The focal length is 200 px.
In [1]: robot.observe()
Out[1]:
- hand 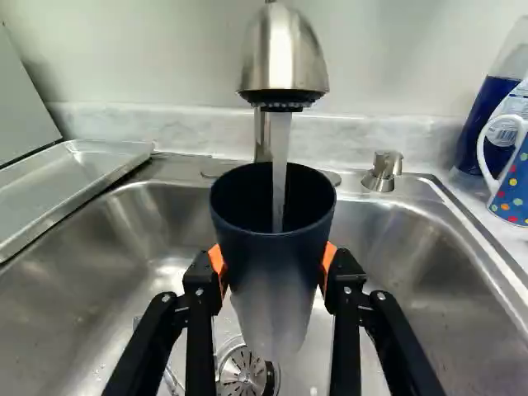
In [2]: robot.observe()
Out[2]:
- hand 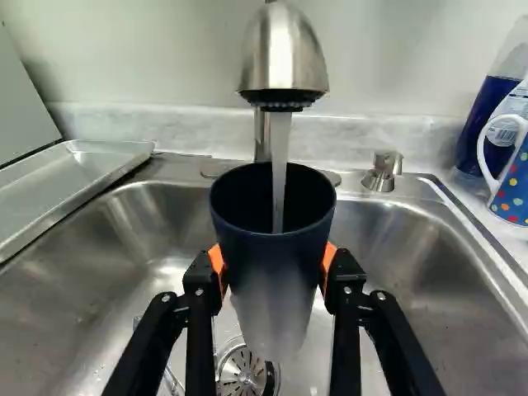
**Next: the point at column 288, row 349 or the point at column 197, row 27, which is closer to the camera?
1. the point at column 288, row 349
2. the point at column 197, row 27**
1.

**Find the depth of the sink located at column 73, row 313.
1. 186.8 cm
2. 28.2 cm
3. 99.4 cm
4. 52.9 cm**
2.

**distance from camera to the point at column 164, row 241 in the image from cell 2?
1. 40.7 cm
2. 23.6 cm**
1.

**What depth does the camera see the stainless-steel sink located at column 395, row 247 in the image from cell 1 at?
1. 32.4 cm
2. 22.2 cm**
1.

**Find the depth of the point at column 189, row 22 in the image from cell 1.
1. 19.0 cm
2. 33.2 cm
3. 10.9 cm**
2.

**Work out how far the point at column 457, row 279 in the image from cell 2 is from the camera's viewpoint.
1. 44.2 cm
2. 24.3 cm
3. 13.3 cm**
2.

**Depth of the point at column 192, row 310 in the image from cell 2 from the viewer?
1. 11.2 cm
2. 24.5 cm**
1.

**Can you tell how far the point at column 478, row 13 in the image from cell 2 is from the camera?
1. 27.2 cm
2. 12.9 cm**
1.

